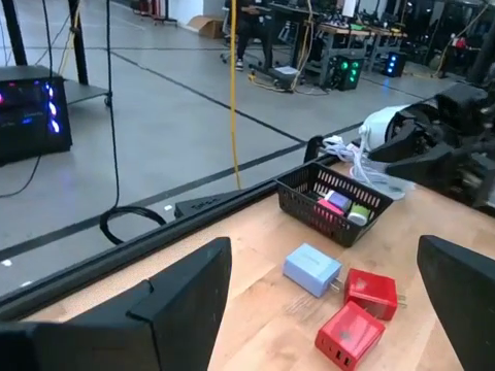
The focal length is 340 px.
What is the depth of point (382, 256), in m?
0.477
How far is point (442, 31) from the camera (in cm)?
549.7
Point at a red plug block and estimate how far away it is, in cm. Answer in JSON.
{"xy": [350, 334], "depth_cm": 32.0}
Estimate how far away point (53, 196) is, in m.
1.771
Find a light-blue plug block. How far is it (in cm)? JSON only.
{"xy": [311, 268], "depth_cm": 39.1}
